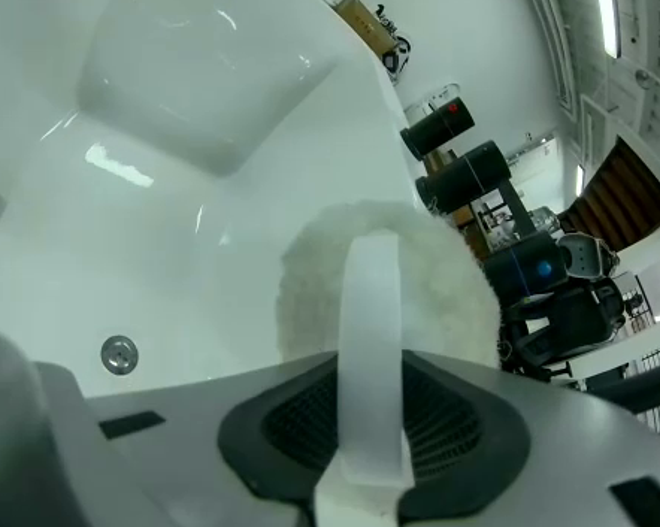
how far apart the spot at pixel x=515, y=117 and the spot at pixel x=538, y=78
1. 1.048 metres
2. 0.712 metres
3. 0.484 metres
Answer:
2. 0.712 metres
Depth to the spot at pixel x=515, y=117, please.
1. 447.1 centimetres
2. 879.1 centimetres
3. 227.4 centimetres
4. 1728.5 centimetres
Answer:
3. 227.4 centimetres
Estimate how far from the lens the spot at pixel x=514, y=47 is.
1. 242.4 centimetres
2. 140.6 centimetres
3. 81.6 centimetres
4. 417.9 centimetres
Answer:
2. 140.6 centimetres
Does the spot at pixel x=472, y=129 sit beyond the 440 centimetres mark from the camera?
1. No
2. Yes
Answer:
1. No
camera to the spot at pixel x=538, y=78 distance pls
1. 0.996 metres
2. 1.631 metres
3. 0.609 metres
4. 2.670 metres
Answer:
2. 1.631 metres
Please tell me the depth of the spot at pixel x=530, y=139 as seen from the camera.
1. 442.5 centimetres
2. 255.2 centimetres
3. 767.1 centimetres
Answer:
2. 255.2 centimetres
